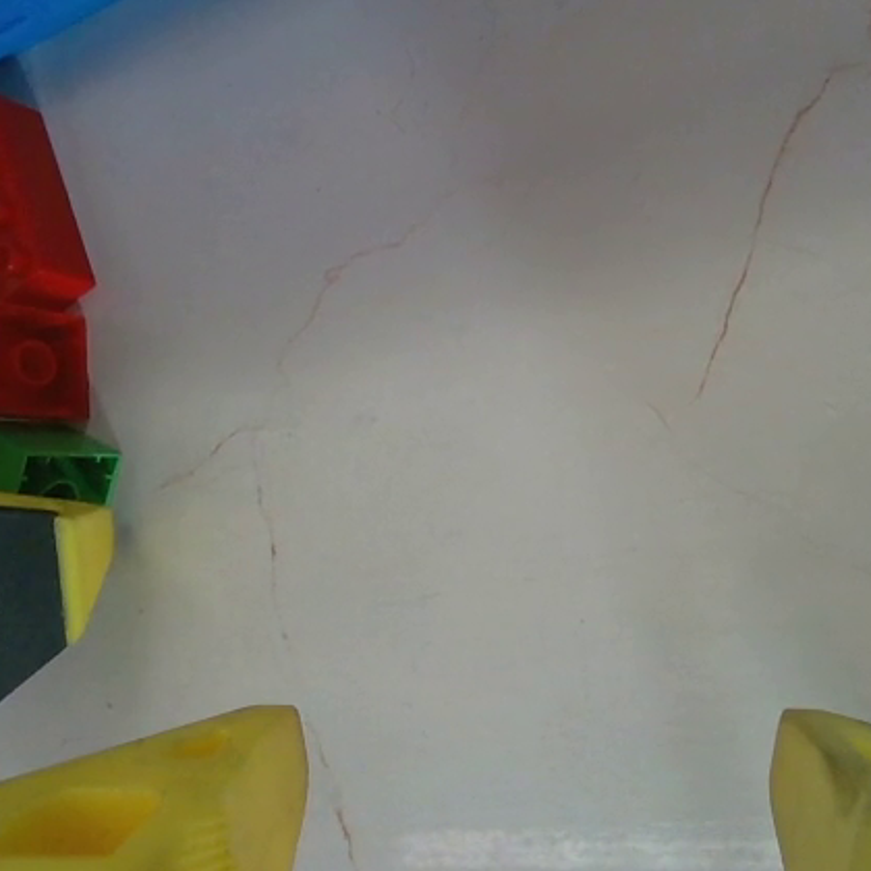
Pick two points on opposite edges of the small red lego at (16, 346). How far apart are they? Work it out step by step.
Physical span ≈ 3.2 cm
Endpoints: (16, 305), (16, 417)
Span in the image = 417 - 305 = 112 px
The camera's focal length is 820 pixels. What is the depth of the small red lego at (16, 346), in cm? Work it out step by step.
Distance from the camera = focal length * physical span / span in the image = 820 * 3.2 / 112 = 23.4 cm
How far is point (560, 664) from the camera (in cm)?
19.0
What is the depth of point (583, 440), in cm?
18.9
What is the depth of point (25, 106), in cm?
25.3
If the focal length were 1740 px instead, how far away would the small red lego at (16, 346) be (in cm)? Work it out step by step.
Distance from the camera = focal length * physical span / span in the image = 1740 * 3.2 / 112 = 49.7 cm
